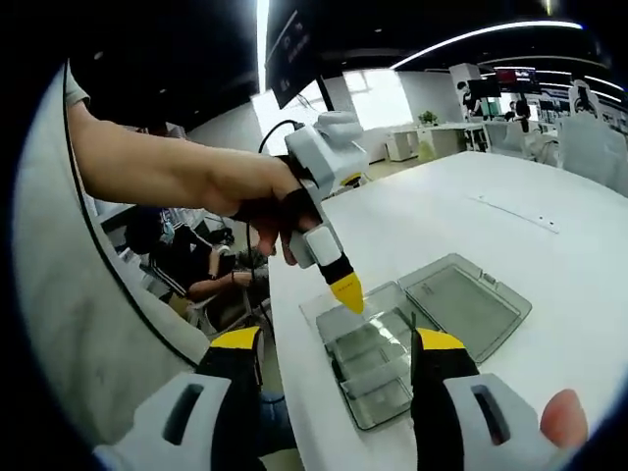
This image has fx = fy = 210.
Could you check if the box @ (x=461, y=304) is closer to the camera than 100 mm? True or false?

False

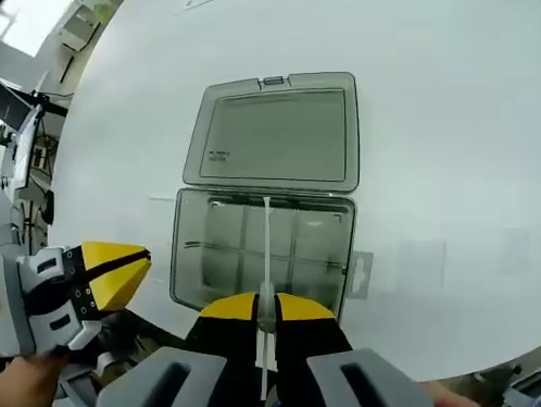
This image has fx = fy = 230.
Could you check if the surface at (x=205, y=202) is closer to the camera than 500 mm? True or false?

True

